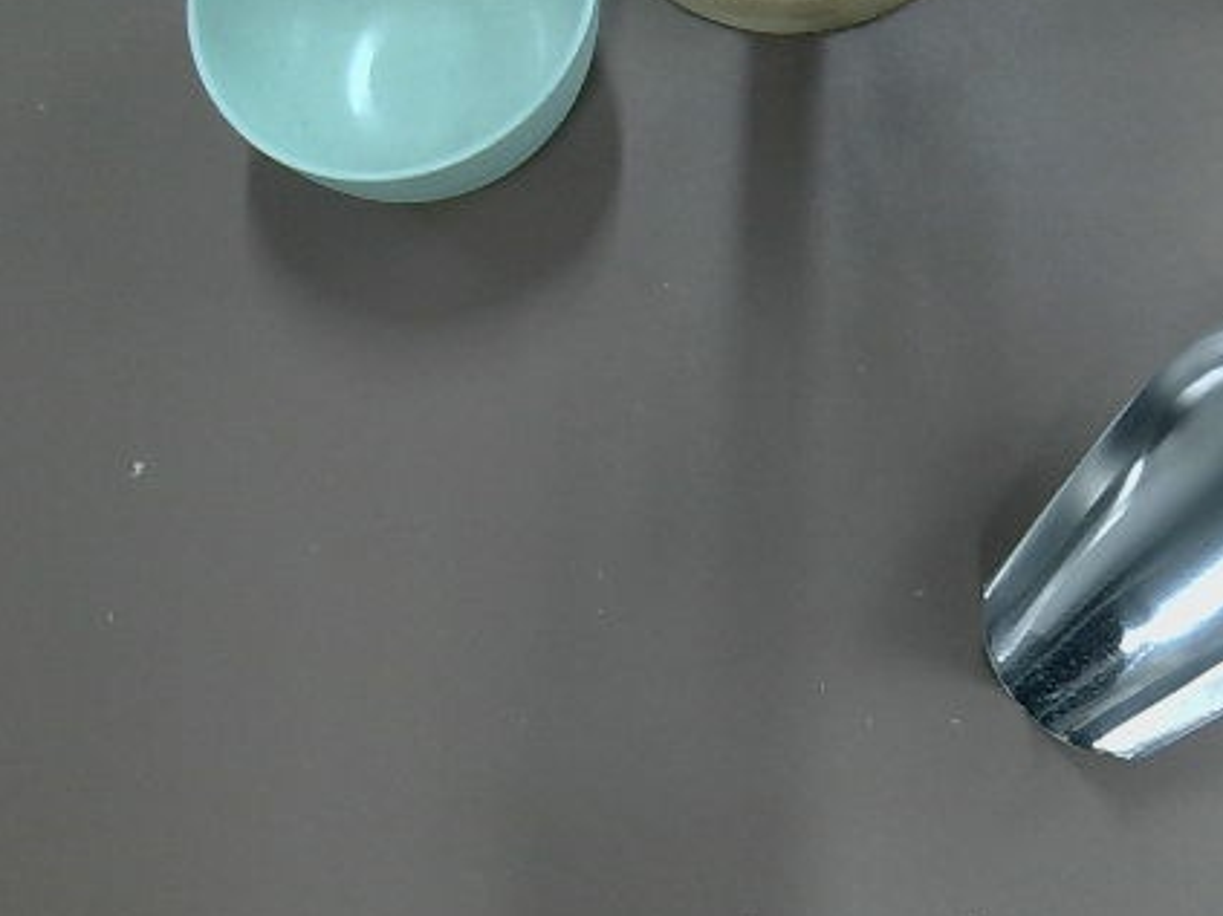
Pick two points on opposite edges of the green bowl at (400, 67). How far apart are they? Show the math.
Real span ≈ 12.5 cm
Opposite edges: (198, 69), (585, 69)
Span in pixels = 585 - 198 = 387 px
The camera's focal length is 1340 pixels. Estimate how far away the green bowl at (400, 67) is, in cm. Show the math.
Distance from the camera = focal length * real span / span in pixels = 1340 * 12.5 / 387 = 43.3 cm
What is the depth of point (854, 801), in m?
0.425
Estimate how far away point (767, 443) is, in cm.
44.5
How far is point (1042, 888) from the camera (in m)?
0.415
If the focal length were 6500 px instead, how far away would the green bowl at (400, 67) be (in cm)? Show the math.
Distance from the camera = focal length * real span / span in pixels = 6500 * 12.5 / 387 = 209.9 cm
